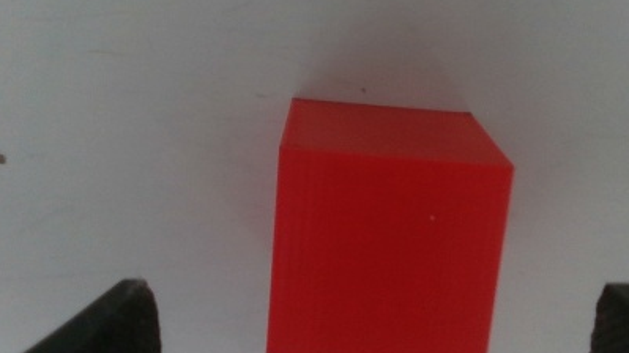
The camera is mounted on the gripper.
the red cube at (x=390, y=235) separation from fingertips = 31 millimeters
